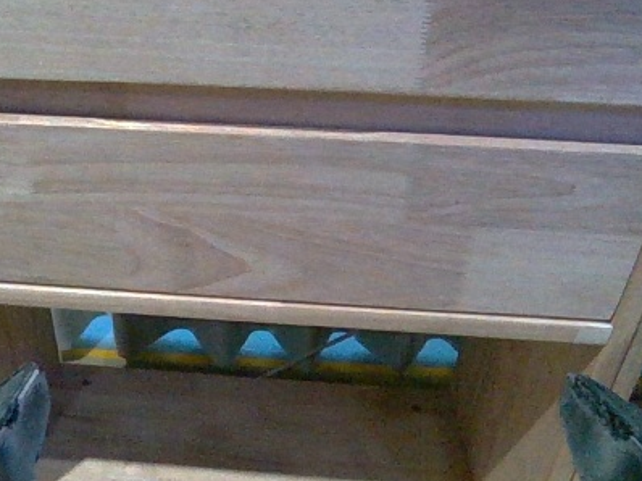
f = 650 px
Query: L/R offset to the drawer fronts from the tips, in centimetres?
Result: Left 0.8 centimetres.
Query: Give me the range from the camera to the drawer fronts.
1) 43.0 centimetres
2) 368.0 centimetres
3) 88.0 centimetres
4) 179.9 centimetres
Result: 1
